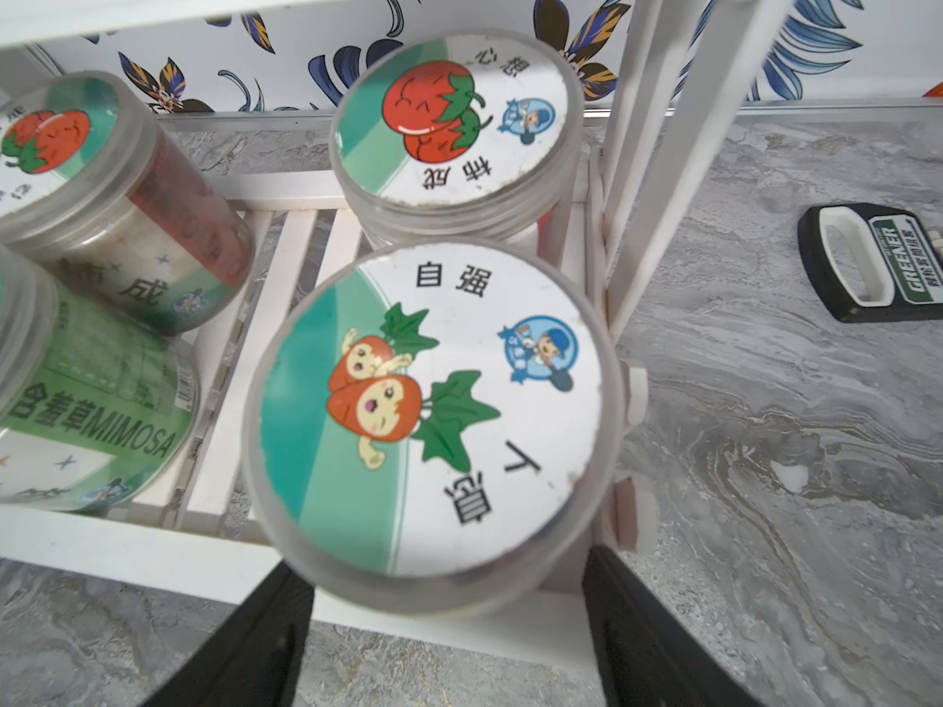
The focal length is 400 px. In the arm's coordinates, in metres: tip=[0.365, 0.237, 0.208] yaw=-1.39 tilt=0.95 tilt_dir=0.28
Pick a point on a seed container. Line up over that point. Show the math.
Seed container: at (433, 415)
Spot straight below the gripper: (495, 570)
Gap right in the picture ≈ -0.002 m
Gap up in the picture ≈ 0.028 m
Picture right, in the arm's axes = (cos(yaw), sin(yaw)) = (cos(-1.39), sin(-1.39)) = (0.180, -0.984)
Picture up, in the arm's axes = (-sin(yaw), cos(yaw)) = (0.984, 0.180)
Move = gap right × picture right + gap up × picture up = -0.002 × (0.180, -0.984) + 0.028 × (0.984, 0.180) = (0.027, 0.007) m
Goal = tip + move = (0.365, 0.237) + (0.027, 0.007) = (0.392, 0.244) m
Distance to move = √(0.027² + 0.007²) = 0.028 m
Lined up before the move (within 0.02 m)? 0.028 ≥ 0.02, so no
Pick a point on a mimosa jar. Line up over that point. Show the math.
Mimosa jar: at (59, 390)
Spot straight below the gripper: (495, 570)
Gap right in the picture ≈ -0.144 m
Gap up in the picture ≈ 0.052 m
Picture right, in the arm's axes = (cos(yaw), sin(yaw)) = (cos(-1.39), sin(-1.39)) = (0.180, -0.984)
Picture up, in the arm's axes = (-sin(yaw), cos(yaw)) = (0.984, 0.180)
Move = gap right × picture right + gap up × picture up = -0.144 × (0.180, -0.984) + 0.052 × (0.984, 0.180) = (0.025, 0.151) m
Goal = tip + move = (0.365, 0.237) + (0.025, 0.151) = (0.390, 0.388) m
Distance to move = √(0.025² + 0.151²) = 0.153 m
Lined up before the move (within 0.02 m)? 0.153 ≥ 0.02, so no
